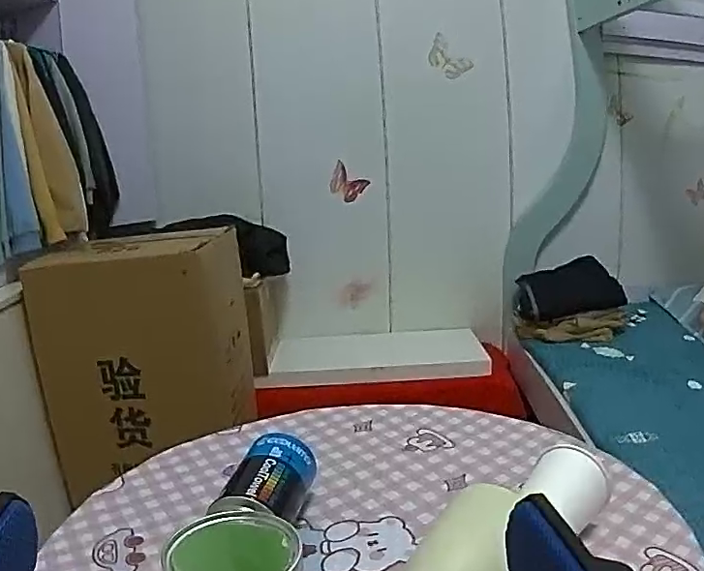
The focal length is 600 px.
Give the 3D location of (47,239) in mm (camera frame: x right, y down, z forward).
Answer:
(-730, -123, 1317)

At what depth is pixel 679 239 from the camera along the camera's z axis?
1.88 metres

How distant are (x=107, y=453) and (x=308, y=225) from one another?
3.096 ft

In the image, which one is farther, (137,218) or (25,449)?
(137,218)

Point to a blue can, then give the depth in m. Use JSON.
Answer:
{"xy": [268, 476], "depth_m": 0.456}

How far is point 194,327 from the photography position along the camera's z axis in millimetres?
1203

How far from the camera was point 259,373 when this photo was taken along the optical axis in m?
1.64

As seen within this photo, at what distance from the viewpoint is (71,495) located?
1316 millimetres

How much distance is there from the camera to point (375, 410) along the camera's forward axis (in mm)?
705

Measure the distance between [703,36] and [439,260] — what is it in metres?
1.25

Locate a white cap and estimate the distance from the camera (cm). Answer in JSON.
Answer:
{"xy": [570, 485], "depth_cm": 41.9}

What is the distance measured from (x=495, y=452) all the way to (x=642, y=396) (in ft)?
2.93

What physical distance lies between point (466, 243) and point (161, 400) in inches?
43.07

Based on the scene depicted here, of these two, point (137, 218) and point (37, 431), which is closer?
point (37, 431)

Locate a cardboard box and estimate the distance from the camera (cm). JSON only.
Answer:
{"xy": [143, 361], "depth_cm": 121.8}

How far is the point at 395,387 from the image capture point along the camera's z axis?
161.8 cm

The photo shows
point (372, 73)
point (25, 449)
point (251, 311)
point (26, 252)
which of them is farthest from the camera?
point (372, 73)

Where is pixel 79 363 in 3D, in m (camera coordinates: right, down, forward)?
(-0.598, 0.168, 1.219)

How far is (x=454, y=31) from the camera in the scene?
5.733 feet

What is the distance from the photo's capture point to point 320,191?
1.86m
